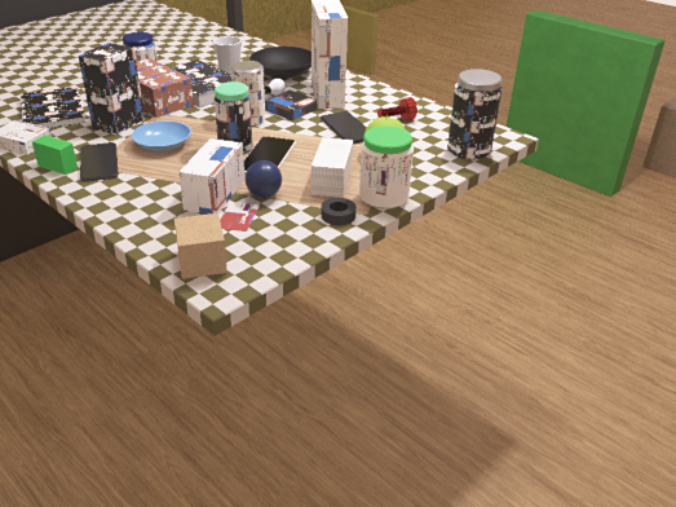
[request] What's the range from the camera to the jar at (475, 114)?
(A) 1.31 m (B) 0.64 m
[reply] (A)
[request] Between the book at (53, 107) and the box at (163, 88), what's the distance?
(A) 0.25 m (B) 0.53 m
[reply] (A)
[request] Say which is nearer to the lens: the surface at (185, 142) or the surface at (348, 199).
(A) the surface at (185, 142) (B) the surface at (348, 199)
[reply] (B)
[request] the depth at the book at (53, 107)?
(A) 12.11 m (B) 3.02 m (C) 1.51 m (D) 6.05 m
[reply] (C)
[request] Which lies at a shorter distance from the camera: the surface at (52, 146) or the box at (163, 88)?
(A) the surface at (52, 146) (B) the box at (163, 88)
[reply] (A)
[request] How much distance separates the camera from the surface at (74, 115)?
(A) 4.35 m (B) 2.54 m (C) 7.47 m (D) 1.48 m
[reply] (D)
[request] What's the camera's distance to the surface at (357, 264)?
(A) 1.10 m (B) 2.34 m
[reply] (B)
